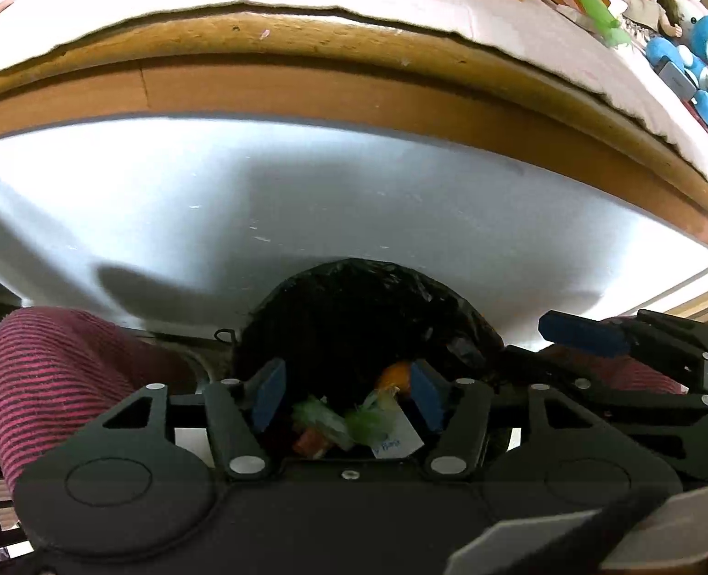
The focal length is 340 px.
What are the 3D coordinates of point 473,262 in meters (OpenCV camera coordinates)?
(0.124, -0.026, 0.342)

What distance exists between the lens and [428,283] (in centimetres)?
35.5

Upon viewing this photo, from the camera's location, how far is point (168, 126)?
0.18 m

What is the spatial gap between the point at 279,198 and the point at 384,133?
3.95 inches

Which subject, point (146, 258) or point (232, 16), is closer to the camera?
point (232, 16)

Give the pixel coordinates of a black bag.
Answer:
[352,296]

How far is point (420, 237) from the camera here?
30.5cm

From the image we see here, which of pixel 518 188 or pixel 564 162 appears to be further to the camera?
pixel 518 188

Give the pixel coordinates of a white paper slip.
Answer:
[400, 441]

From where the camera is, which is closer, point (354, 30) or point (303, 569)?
point (303, 569)

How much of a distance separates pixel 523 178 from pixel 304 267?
0.765 feet

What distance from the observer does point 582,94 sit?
0.377 feet

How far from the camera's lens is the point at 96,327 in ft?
0.80

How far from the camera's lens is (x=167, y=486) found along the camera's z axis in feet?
0.16

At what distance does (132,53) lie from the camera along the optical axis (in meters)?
0.10

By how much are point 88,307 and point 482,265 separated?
656 mm

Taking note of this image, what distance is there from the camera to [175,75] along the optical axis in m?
0.13

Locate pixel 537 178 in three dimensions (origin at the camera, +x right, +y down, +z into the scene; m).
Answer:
(0.137, -0.081, 0.221)

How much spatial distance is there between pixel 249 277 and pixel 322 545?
0.37 m
